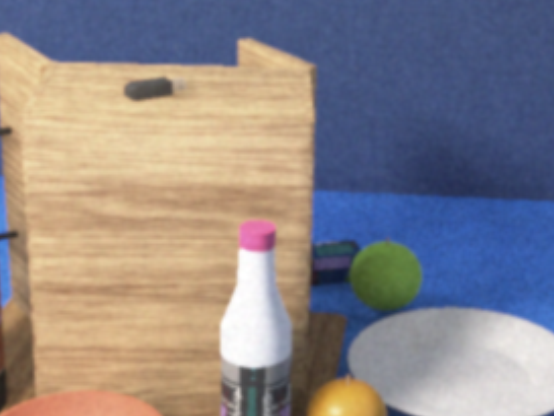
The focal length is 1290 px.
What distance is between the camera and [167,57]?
68.06 inches

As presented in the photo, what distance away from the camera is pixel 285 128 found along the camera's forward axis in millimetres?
1109

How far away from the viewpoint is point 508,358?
4.409 feet

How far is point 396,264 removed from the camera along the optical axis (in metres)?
1.41

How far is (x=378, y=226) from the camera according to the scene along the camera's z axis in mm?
1673

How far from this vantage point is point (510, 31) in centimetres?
167.4
